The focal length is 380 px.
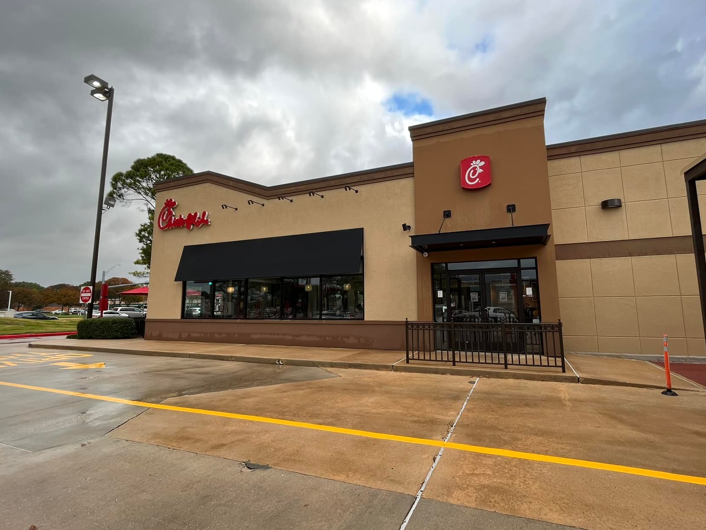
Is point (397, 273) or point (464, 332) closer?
point (464, 332)

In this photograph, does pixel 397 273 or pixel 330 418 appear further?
pixel 397 273

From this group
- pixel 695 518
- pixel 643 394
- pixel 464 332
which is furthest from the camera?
pixel 464 332

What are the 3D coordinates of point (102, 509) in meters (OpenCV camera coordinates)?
(-2.14, 2.09, 3.30)

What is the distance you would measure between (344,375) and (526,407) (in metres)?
4.30

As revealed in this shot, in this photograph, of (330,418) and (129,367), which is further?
(129,367)

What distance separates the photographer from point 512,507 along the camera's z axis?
125 inches

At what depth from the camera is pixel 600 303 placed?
11.5 meters

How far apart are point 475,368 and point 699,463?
17.1 ft

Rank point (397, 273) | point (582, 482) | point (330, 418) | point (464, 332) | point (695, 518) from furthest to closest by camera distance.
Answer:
point (397, 273)
point (464, 332)
point (330, 418)
point (582, 482)
point (695, 518)

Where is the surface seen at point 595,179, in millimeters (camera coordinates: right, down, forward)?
(7839, -2756, 11904)

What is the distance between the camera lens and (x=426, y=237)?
11.3 meters

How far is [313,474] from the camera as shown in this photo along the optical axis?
12.7ft

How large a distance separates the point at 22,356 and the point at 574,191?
20406mm

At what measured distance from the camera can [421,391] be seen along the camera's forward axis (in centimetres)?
736

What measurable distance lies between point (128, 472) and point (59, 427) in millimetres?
2430

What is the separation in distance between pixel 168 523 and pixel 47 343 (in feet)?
60.8

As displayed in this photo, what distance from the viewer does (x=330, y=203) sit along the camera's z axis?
1470cm

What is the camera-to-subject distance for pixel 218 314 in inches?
652

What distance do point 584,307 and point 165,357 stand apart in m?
13.9

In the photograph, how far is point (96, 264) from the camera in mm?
17689

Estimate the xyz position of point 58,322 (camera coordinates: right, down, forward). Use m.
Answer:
(-28.03, 5.48, 36.61)

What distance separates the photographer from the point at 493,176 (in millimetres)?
11820
